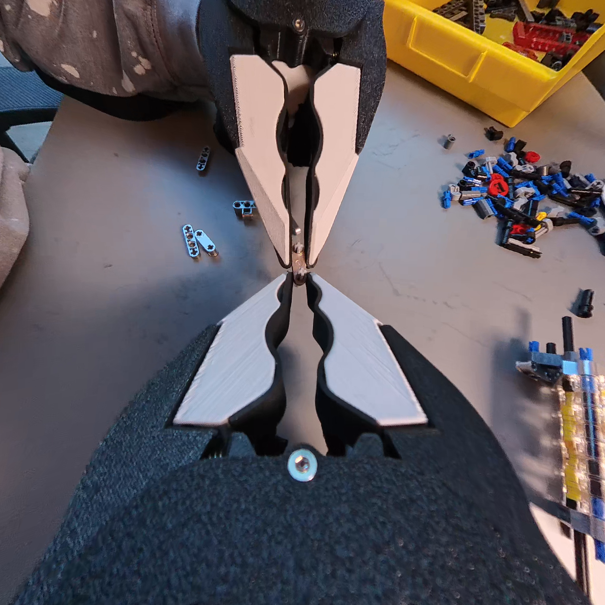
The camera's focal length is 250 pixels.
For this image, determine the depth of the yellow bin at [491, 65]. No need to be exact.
Approximately 0.22 m.
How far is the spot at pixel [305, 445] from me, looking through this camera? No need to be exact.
Looks like 0.15 m.
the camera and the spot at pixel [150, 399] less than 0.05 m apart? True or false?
False
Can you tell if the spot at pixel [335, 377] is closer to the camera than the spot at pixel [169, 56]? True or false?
True
